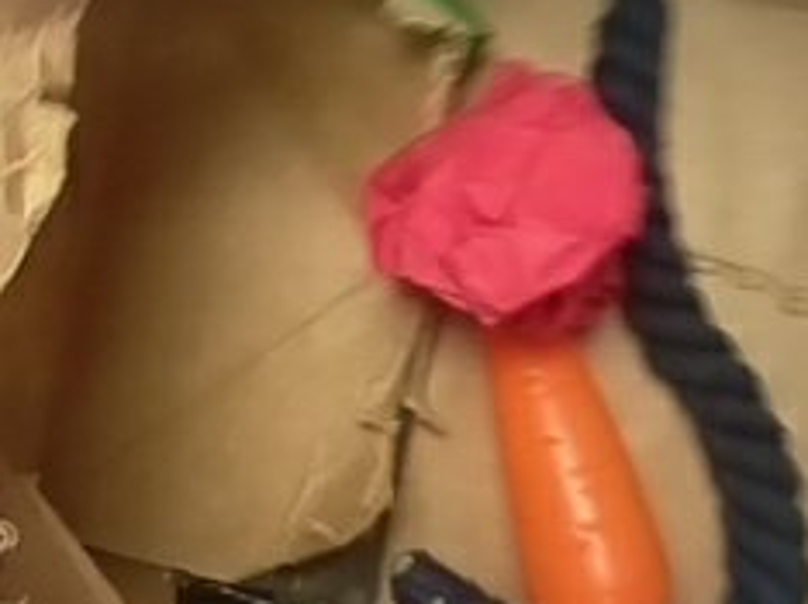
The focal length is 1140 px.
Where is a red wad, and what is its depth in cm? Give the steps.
Location: (512, 201)
Edge pixels: (455, 308), (578, 80)
Size in the image = √((578 - 455)² + (308 - 80)²) = 259 px
True size ≈ 4.8 cm
Depth = focal length · true size / size in the image = 1140 · 4.8 / 259 = 21.1 cm
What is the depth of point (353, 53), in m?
0.246
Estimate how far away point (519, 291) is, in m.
0.196
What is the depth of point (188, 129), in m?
0.264
